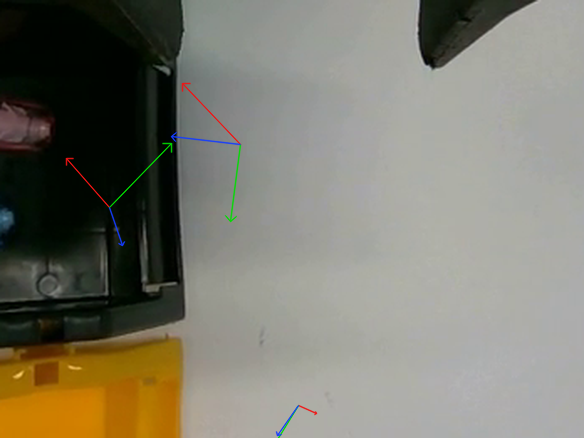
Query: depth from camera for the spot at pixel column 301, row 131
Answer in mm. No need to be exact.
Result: 338 mm
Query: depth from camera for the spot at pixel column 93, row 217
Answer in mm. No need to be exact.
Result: 289 mm
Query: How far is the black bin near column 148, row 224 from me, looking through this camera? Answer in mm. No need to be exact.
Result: 258 mm
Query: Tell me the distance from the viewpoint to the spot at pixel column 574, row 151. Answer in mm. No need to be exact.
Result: 418 mm
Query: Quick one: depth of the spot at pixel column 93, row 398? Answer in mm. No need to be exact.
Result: 283 mm
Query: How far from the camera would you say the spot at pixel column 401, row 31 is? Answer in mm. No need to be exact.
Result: 370 mm
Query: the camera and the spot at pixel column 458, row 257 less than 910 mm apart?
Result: Yes
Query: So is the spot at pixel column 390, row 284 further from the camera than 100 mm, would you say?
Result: Yes
